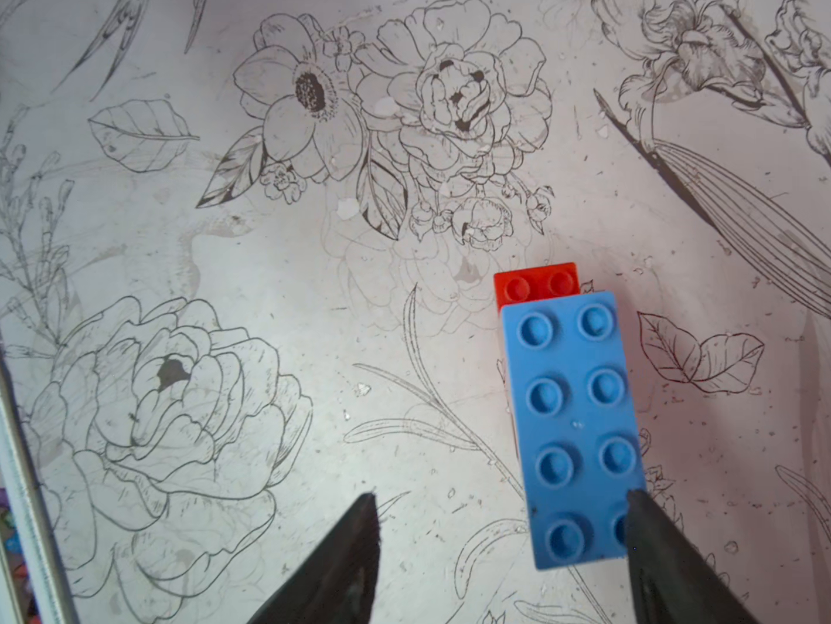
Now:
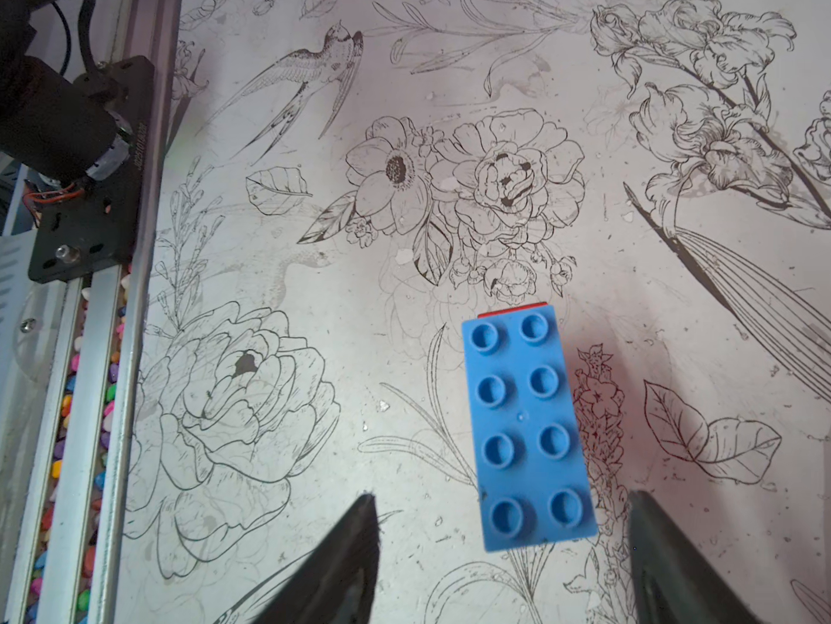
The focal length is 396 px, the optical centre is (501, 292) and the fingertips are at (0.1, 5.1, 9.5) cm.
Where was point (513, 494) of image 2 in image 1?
[569, 511]
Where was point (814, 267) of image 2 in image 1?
[787, 170]
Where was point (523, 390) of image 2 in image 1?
[581, 397]
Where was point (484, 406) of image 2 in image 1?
[537, 416]
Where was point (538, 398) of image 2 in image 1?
[599, 407]
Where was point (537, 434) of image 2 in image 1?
[600, 450]
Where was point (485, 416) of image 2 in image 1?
[537, 425]
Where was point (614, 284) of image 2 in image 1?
[596, 213]
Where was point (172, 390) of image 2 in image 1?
[78, 422]
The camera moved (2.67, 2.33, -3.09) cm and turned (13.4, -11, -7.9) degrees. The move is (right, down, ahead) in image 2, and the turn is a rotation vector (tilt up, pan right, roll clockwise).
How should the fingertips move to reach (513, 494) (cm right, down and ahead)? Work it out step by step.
Match in image 1: (569, 511)
Lens distortion: small
Corrected for the turn = (569, 511) rotated by (-13.4, 11, 7.9) degrees = (626, 686)
Shift in y = 686 - 494 = 192 px
Pixels from centre = 686 - 292 = 394 px
Depth = (focal length · move down - pixels from centre · move ahead) / shift = (396 · 2.33 - 394 · (-3.09)) / 192 = (922.68 - (-1217.46)) / 192 = 2140.14 / 192 = 11.1 cm
Right of the camera ≈ 0.3 cm
Down from the camera ≈ 5.3 cm
From the fingertips = (right, down, depth) - fingertips = (0.3, 5.3, 11.1) - (0.1, 5.1, 9.5) = (0.2, 0.2, 1.6) cm
Between the fingers? maybe
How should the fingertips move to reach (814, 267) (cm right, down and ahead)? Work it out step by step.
Match in image 1: (787, 170)
Lens distortion: small
Corrected for the turn = (787, 170) rotated by (-13.4, 11, 7.9) degrees = (919, 304)
Shift in x = 919 - 814 = 105 px
Pixels from centre = 919 - 501 = 418 px
Depth = (focal length · move right - pixels from centre · move ahead) / shift = (396 · 2.67 - 418 · (-3.09)) / 105 = (1057.32 - (-1291.62)) / 105 = 2348.94 / 105 = 22.4 cm
Right of the camera = (x - centre x) · depth / focal length = (814 - 501) · 22.4 / 396 = 17.7 cm
Down from the camera = (y - centre y) · depth / focal length = (267 - 292) · 22.4 / 396 = -1.4 cm
From the fingertips = (right, down, depth) - fingertips = (17.7, -1.4, 22.4) - (0.1, 5.1, 9.5) = (17.6, -6.5, 12.9) cm
Between the fingers? no
